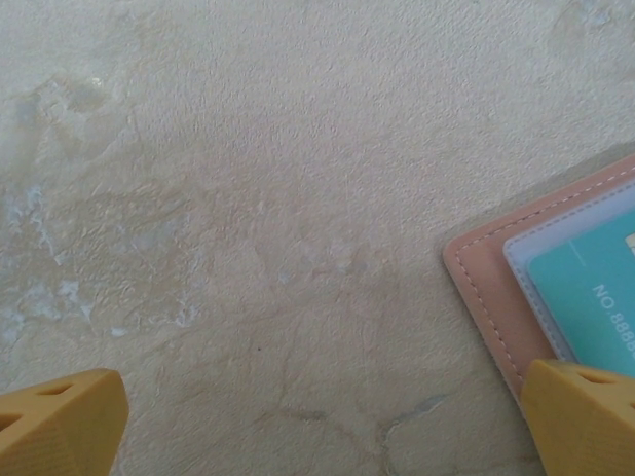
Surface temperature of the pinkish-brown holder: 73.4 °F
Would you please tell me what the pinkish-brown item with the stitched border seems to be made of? It seems to be made of leather or a leather-like material.
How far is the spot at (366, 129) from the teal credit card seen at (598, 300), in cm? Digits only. 7.3
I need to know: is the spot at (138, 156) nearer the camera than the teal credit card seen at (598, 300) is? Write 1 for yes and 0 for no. 0
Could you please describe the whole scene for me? A pale, textured surface with stone-like mottling fills most of the view. At the right edge, partly out of frame, a teal card sits in a pale stitched sleeve on a pinkish-brown holder. The two yellow fingers of a gripper show in the lower corners.
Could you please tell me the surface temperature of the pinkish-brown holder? It is 73.4 °F.
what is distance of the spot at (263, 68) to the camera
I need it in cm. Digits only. 12.0
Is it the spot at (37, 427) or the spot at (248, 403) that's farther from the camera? spot at (248, 403)
